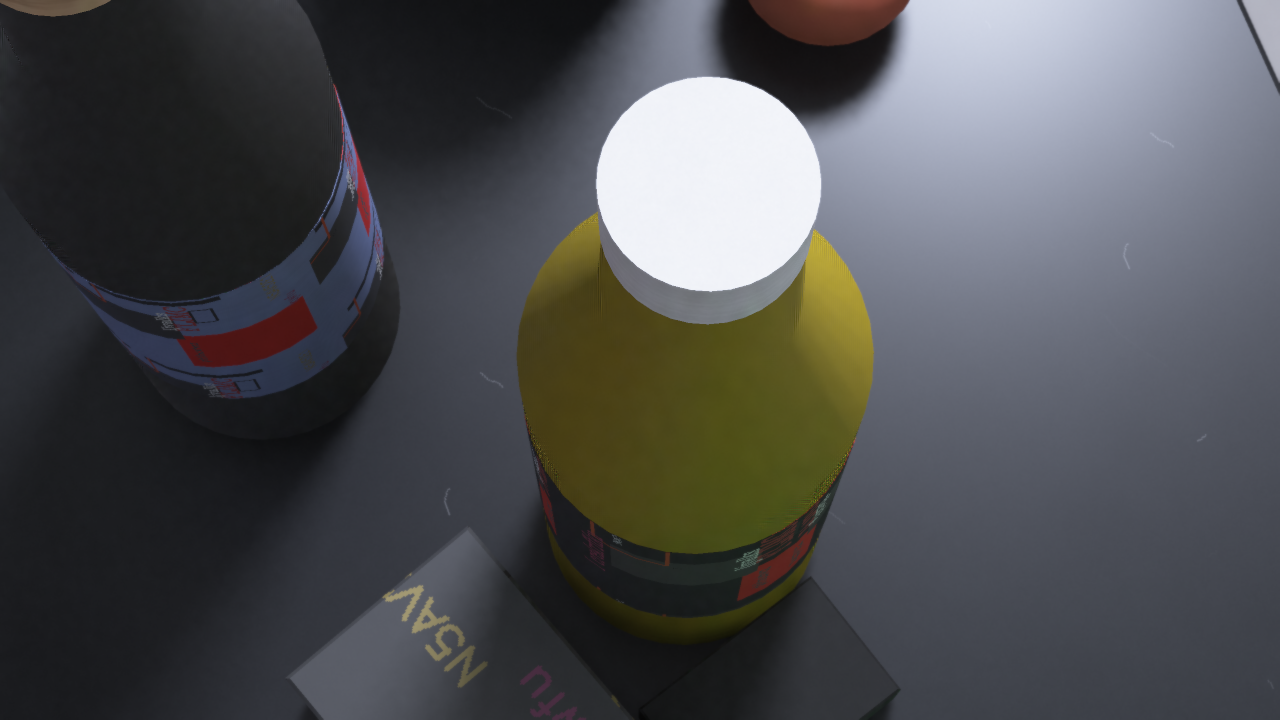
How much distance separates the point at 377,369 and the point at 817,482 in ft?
0.550

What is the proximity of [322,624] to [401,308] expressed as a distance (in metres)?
0.073

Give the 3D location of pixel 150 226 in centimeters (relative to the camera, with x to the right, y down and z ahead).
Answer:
(-8.1, -2.2, 43.4)

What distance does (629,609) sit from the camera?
0.532 meters

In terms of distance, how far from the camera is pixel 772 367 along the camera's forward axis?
1.309 ft

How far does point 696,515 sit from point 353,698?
125 millimetres

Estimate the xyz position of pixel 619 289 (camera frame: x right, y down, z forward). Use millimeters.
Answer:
(-3, -10, 370)

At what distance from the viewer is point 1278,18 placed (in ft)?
4.628

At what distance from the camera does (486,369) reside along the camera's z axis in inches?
22.87

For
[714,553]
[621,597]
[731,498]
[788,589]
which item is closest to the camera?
[731,498]

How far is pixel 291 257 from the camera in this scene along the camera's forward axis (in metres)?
0.469

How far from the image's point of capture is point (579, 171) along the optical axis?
59.2cm

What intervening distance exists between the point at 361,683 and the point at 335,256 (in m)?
0.091

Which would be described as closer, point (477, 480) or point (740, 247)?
point (740, 247)

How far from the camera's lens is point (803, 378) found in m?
0.409

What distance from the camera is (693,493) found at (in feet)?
1.386

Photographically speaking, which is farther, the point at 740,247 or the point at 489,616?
the point at 489,616

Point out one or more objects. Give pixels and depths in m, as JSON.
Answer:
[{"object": "block", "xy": [782, 670], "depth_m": 0.546}]
